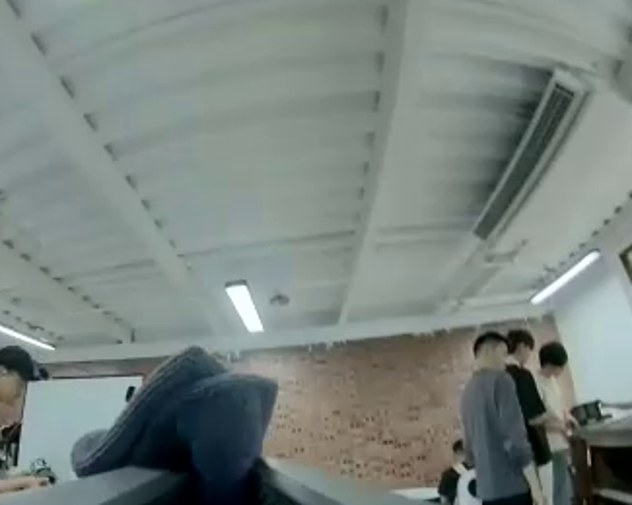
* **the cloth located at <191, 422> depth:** 3.0 in
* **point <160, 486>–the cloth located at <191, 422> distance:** 0.9 in
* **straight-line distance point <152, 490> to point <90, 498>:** 0.7 in
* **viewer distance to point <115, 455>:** 2.6 in
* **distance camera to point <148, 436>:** 2.8 in
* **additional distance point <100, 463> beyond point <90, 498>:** 0.9 in
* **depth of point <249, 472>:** 3.1 in
